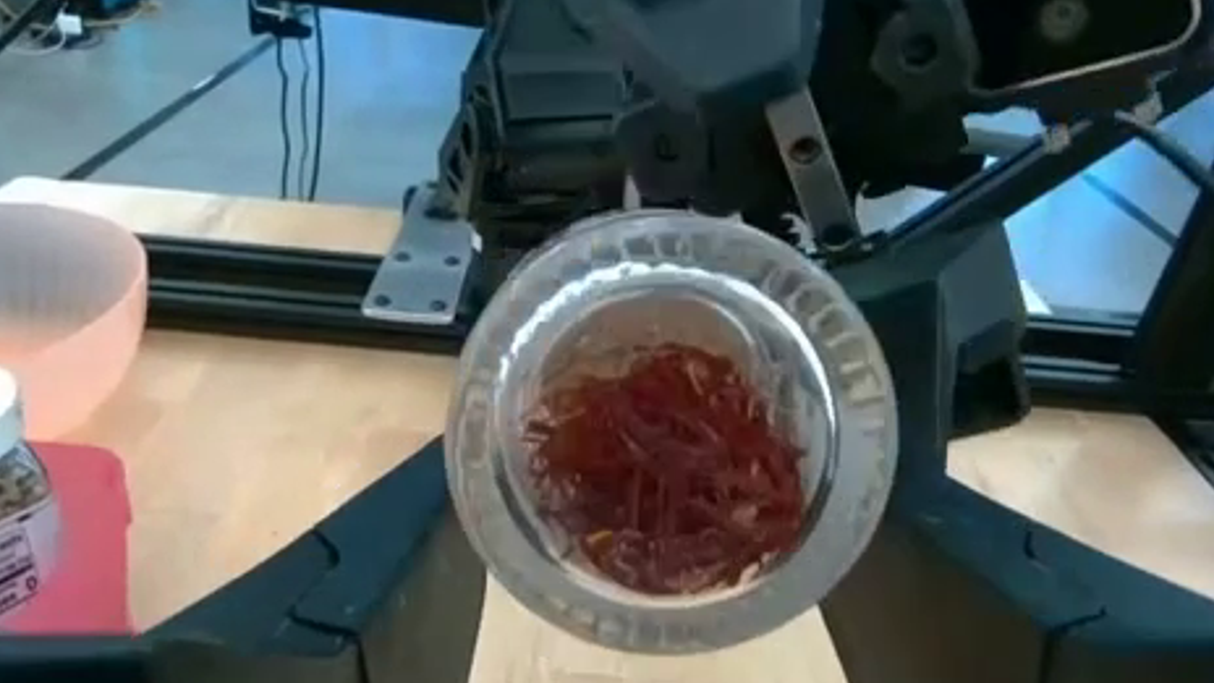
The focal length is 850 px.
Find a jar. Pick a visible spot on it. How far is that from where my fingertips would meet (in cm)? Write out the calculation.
Where the fingertips would meet: at (634, 447), depth ≈ 11.0 cm
Jar: at (668, 430), depth ≈ 7.2 cm
Forward = object depth - fingertip depth = 7.2 - 11.0 = -3.8 cm
Right of the fingertips ≈ -0.1 cm
Down from the fingertips ≈ -0.8 cm
Distance = √(forward² + right² + down²) = √((-3.8)² + (-0.1)² + (-0.8)²) = 3.9 cm
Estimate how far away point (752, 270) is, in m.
0.072
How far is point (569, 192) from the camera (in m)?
0.452
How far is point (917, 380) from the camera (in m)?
0.120
